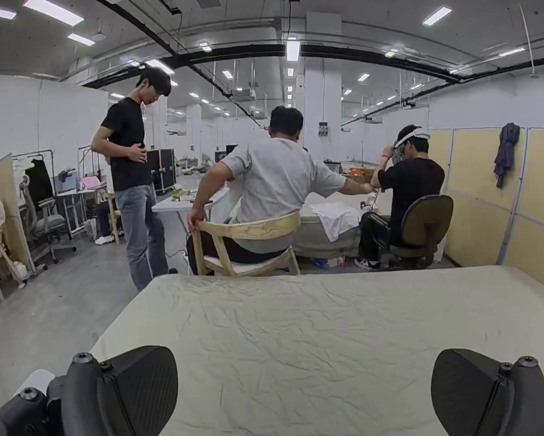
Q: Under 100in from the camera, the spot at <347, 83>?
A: No
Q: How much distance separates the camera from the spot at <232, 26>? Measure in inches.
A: Estimated at 192.5in.
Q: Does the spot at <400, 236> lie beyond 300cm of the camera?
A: No
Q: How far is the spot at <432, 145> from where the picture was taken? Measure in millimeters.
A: Around 2322mm.
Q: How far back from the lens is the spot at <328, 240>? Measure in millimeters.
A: 1996mm, roughly.
